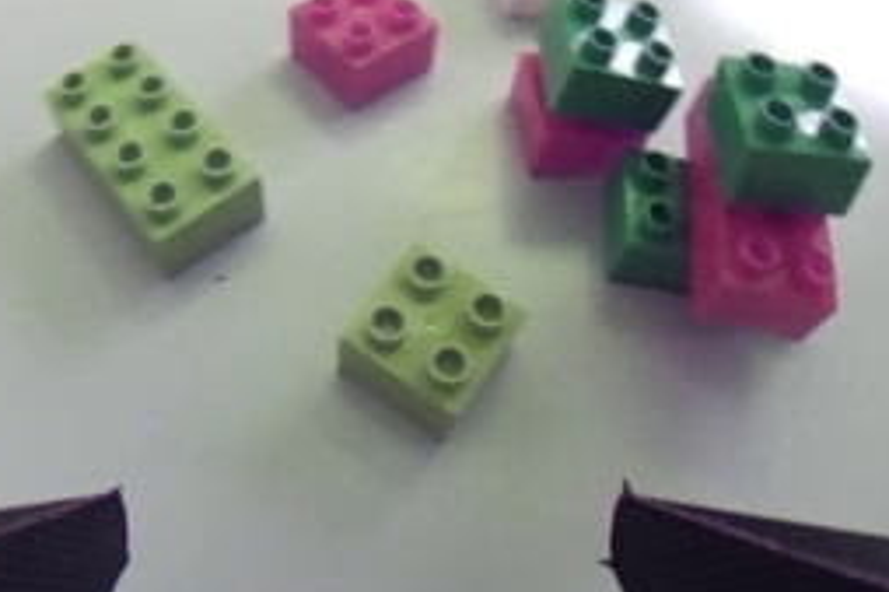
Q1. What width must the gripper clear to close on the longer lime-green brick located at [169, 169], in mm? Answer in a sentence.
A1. The real-world width of the longer lime-green brick located at [169, 169] is close to 30 millimetres.

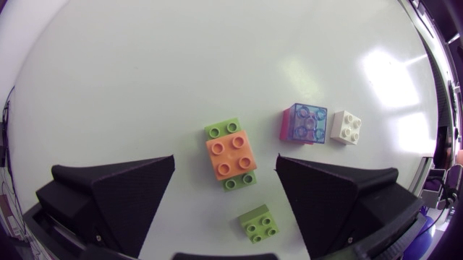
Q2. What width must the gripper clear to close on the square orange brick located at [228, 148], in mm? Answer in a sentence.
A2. The real-world width of the square orange brick located at [228, 148] is close to 32 millimetres.

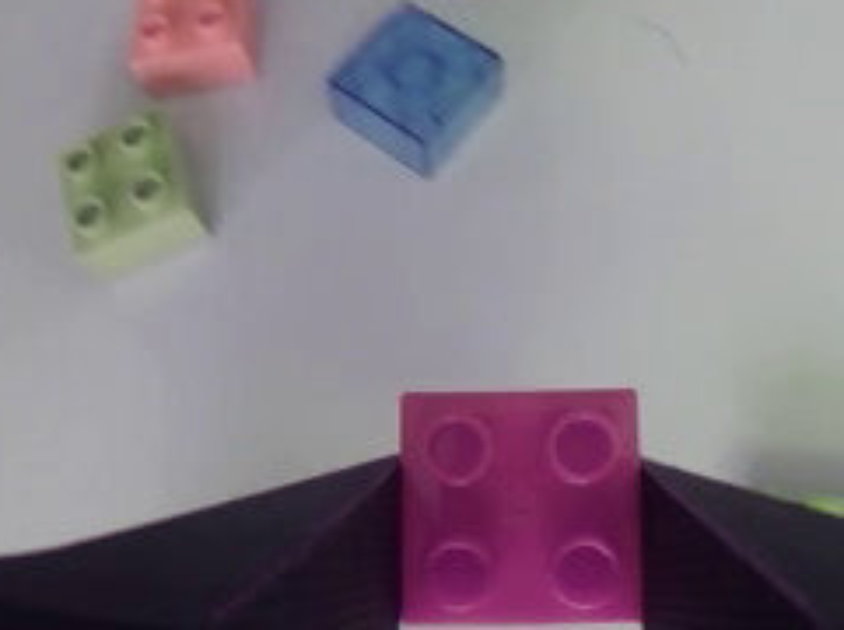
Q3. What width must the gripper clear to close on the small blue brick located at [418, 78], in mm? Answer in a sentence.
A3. The real-world width of the small blue brick located at [418, 78] is close to 35 millimetres.

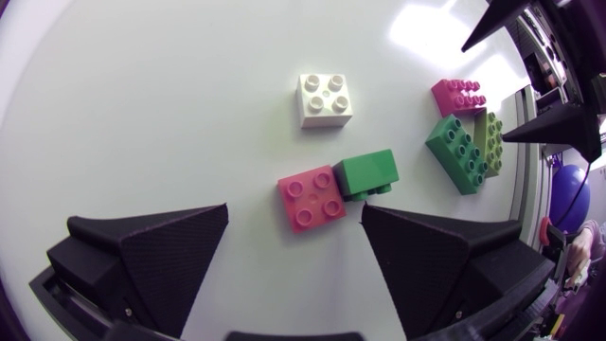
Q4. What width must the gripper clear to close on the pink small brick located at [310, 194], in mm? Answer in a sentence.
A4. The real-world width of the pink small brick located at [310, 194] is close to 31 millimetres.

